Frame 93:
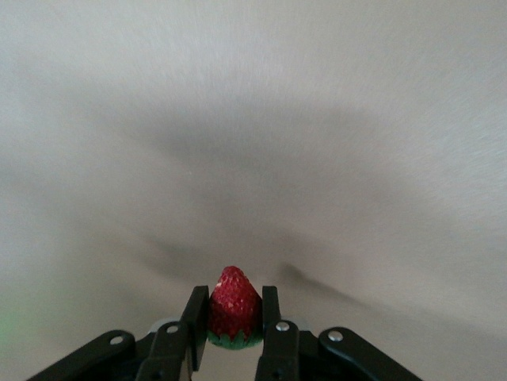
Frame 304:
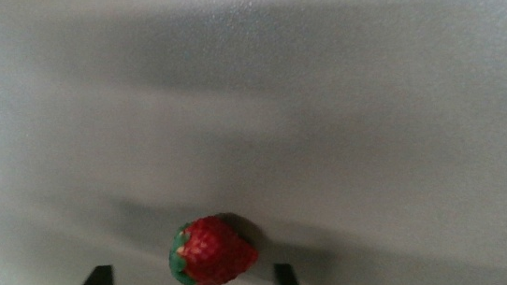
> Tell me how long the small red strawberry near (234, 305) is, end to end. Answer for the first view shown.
37mm.
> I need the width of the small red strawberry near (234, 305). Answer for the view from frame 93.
24mm.
